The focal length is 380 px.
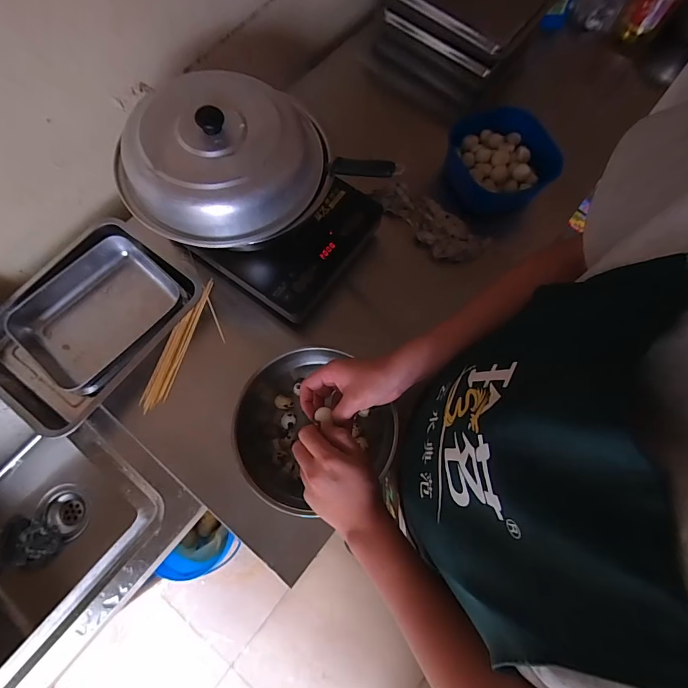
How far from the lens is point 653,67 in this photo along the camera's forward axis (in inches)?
42.20

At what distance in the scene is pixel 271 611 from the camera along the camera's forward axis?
129.2 centimetres

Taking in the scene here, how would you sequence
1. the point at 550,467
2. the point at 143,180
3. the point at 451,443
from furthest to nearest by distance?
1. the point at 143,180
2. the point at 451,443
3. the point at 550,467

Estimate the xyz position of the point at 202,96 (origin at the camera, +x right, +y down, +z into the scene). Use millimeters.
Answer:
(-206, -358, 548)

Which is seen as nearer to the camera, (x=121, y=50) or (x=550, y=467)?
(x=550, y=467)

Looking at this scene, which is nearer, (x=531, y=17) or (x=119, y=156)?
(x=119, y=156)

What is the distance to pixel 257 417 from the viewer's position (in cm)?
66.8

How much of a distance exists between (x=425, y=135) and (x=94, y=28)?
32.26 inches

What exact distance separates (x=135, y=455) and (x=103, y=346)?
0.676 feet

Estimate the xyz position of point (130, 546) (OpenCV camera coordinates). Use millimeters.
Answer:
(-347, 329, 616)

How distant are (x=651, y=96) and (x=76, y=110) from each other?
1.48m

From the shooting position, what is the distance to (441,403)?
387 millimetres

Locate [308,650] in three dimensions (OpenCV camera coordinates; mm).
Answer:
(-118, 1024, 1265)

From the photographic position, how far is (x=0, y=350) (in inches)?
26.70

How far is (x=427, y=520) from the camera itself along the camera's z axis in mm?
362

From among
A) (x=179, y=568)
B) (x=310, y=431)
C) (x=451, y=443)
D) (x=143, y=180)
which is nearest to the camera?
(x=451, y=443)

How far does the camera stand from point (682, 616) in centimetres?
16.2

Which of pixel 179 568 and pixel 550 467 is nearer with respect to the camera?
pixel 550 467

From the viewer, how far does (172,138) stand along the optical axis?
1.736ft

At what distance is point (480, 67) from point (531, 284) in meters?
0.75

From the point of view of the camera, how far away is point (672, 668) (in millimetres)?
160

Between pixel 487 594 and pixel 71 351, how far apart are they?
2.432 feet

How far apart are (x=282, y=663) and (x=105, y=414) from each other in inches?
44.24
